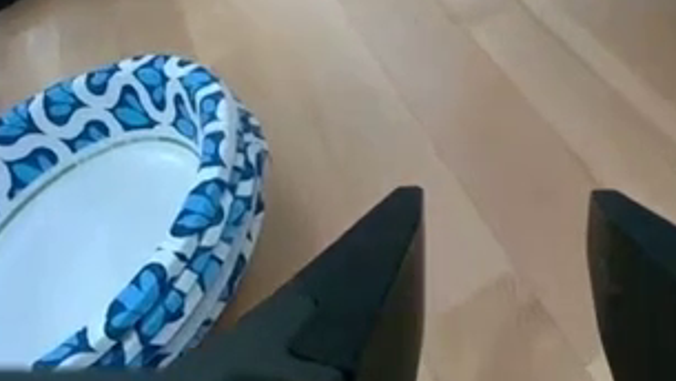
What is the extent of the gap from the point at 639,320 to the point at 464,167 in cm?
23.2

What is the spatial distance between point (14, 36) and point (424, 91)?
394 millimetres

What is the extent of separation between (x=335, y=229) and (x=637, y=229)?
24.6 cm

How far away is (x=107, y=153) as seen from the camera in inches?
15.58

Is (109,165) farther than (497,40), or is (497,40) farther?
(109,165)

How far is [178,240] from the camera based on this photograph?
0.922 ft

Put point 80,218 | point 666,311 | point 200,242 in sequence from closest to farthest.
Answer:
1. point 666,311
2. point 200,242
3. point 80,218

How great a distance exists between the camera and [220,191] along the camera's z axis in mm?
287

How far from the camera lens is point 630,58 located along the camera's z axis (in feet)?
1.011

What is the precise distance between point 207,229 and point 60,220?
5.64 inches

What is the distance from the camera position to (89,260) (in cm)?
37.1

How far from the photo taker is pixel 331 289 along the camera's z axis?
0.075 m

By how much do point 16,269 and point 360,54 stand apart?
0.202 m

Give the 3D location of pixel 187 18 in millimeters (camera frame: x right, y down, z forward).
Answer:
(-101, -118, 503)

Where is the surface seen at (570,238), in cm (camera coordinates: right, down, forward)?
(8.9, 1.8, 27.1)

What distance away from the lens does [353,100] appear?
37.7 cm

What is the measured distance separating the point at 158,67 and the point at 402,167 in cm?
12.8

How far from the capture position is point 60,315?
0.358 m

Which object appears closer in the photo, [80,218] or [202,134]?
[202,134]

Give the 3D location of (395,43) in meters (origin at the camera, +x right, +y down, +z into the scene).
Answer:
(0.032, -0.081, 0.390)

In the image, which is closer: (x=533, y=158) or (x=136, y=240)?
(x=533, y=158)

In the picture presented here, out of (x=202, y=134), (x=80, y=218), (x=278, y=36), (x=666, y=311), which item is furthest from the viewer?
(x=278, y=36)

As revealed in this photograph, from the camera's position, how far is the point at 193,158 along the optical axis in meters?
0.368
